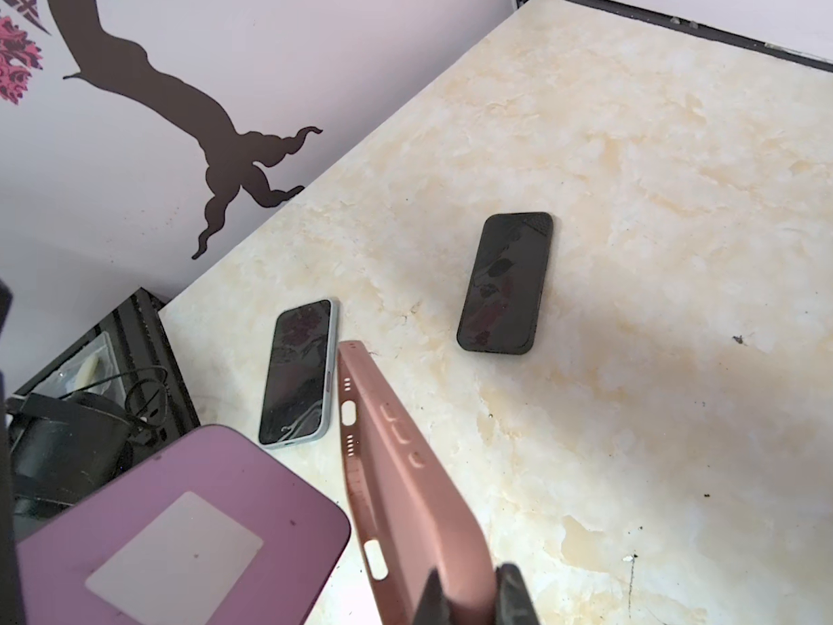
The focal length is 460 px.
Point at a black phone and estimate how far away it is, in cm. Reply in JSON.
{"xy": [508, 281], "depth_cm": 44.3}
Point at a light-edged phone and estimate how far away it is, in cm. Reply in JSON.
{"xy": [295, 373], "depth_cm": 46.7}
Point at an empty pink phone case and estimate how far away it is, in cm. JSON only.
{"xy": [404, 478], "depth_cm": 10.5}
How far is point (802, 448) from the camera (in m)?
0.311
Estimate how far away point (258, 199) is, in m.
0.677
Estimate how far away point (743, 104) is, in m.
0.473
